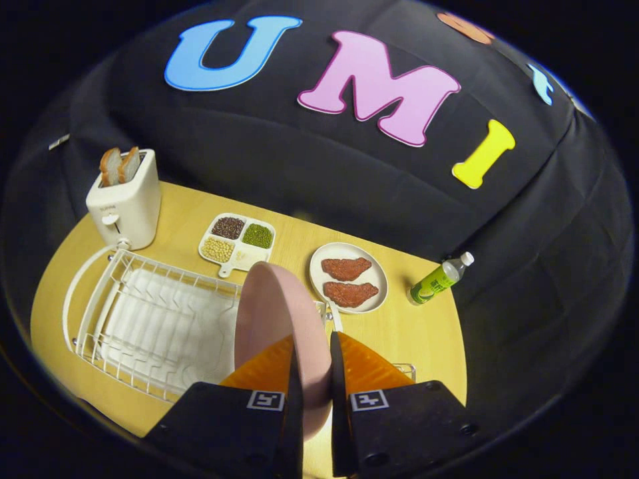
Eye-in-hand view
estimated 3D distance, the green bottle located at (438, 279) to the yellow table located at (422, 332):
16.1 cm.
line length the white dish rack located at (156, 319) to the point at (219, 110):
52.9 cm.
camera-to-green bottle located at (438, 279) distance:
43.7 cm.
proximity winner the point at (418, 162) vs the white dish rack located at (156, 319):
The white dish rack located at (156, 319).
